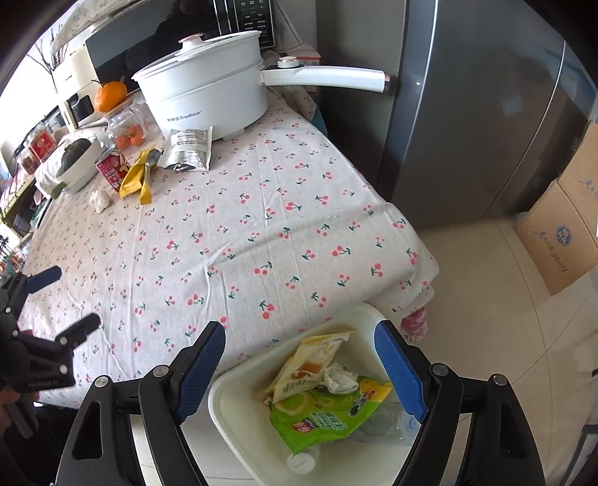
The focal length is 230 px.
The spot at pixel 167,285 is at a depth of 9 inches.
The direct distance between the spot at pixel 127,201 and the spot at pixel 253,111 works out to 10 inches.
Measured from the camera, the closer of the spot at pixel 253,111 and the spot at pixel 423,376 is the spot at pixel 423,376.
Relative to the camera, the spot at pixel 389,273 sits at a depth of 8 inches.
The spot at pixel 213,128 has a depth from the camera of 12 inches.
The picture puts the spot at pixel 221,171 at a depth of 12 inches.
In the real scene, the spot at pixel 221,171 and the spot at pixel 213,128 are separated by 3 inches, point to point.
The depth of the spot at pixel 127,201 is 12 inches.
